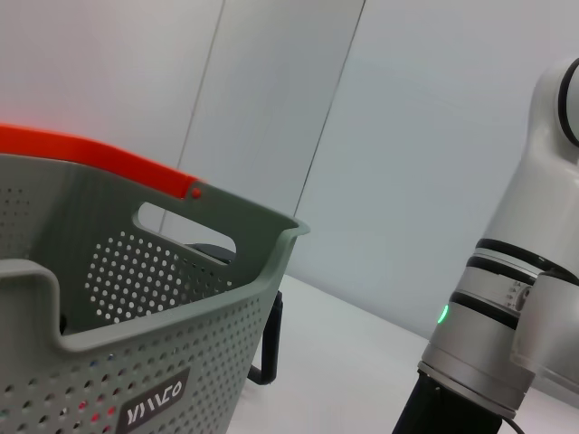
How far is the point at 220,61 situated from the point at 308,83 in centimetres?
27.2

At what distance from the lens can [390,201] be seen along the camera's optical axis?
0.96 m

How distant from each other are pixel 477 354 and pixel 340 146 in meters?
0.67

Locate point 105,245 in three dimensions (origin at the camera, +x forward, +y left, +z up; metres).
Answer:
(0.521, 0.167, -0.024)

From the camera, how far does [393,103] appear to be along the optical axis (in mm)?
949

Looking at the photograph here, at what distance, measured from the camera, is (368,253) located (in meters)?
0.97

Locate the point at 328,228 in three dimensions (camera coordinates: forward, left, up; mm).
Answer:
(1003, -83, -15)

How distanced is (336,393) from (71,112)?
0.40 metres

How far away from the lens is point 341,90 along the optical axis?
98.5 cm

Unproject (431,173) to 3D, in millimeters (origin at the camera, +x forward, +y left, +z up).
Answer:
(928, -248, 79)

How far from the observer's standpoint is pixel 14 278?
180 millimetres

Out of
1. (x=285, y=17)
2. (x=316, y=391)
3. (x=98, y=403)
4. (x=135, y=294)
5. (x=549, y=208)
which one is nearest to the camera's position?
(x=98, y=403)

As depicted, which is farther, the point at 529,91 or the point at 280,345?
the point at 529,91

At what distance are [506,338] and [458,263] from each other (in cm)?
57.9

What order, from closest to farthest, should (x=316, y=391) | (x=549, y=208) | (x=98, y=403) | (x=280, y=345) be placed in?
(x=98, y=403) → (x=549, y=208) → (x=316, y=391) → (x=280, y=345)

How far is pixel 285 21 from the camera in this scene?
2.653 feet

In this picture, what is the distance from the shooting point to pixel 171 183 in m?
0.50

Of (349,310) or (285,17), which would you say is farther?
(349,310)

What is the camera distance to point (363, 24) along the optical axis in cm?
96.5

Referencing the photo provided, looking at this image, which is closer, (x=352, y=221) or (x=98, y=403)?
(x=98, y=403)

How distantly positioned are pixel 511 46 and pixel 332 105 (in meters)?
0.30

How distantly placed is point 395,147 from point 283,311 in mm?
353

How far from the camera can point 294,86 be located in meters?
0.90
